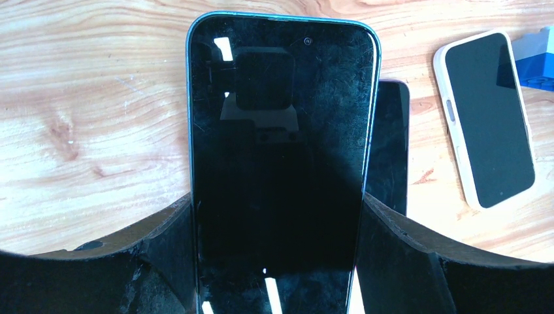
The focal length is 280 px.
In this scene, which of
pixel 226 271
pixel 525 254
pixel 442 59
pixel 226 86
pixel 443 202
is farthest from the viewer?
pixel 525 254

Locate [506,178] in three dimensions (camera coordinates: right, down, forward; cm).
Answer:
(20.4, 1.7, 25.3)

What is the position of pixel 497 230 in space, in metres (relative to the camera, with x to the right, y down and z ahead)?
(0.208, 0.068, 0.270)

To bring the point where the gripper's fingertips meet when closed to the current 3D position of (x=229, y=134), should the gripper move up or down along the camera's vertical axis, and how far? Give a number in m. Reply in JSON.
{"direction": "up", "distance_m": 0.027}

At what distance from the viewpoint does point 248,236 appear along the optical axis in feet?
0.382

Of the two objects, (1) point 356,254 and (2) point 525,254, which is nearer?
(1) point 356,254

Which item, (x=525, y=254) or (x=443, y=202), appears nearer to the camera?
(x=443, y=202)

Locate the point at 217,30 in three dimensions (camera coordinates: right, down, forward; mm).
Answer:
(-21, -42, 91)

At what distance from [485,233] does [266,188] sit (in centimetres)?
26.1

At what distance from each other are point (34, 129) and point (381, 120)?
0.246 meters

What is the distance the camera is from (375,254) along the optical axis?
0.353 feet

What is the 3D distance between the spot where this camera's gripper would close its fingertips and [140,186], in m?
0.111

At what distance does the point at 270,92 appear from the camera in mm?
100

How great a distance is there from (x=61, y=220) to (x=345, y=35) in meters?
0.213

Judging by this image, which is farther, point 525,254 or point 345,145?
point 525,254

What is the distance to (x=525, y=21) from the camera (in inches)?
10.25

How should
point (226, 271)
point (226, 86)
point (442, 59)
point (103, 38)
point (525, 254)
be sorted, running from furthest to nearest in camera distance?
point (525, 254), point (442, 59), point (103, 38), point (226, 271), point (226, 86)

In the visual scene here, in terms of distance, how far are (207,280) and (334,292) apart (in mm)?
57

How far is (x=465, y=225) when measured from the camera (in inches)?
10.28

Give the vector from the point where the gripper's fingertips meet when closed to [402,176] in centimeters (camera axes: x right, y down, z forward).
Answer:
(10.1, -0.4, 8.5)

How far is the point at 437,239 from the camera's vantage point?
8.4 centimetres

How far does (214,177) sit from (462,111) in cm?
22.7

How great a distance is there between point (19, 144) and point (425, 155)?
0.998 feet

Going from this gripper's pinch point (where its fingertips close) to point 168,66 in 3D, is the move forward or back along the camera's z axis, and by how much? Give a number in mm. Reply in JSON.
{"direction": "forward", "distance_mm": 49}

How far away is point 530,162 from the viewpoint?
0.259m

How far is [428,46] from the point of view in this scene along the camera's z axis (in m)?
0.241

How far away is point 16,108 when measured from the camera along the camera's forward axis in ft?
0.591
